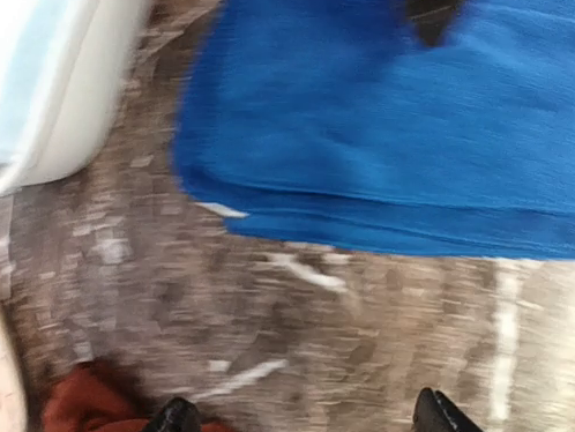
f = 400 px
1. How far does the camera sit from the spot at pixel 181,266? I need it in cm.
24.0 cm.
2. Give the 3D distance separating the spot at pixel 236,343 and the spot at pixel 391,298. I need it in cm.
9.5 cm.
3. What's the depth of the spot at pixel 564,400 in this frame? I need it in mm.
159 mm.
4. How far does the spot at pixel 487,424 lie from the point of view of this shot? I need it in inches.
6.8 in.
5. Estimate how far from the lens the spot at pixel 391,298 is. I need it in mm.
196 mm.
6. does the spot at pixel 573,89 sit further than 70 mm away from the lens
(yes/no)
Yes.
